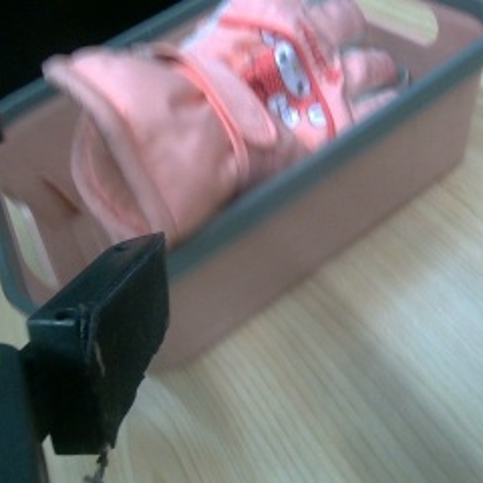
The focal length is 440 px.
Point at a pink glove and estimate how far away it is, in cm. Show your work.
Pixel: (180, 135)
Opposite edges: (106, 48), (217, 208)
Span in the image = √((217 − 106)² + (208 − 48)²) = 195 px
Actual span ≈ 7.6 cm
Distance = focal length × actual span ÷ span in the image = 440 × 7.6 ÷ 195 = 17.1 cm
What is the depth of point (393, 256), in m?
0.249
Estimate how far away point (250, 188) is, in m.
0.182
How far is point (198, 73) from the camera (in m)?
0.173
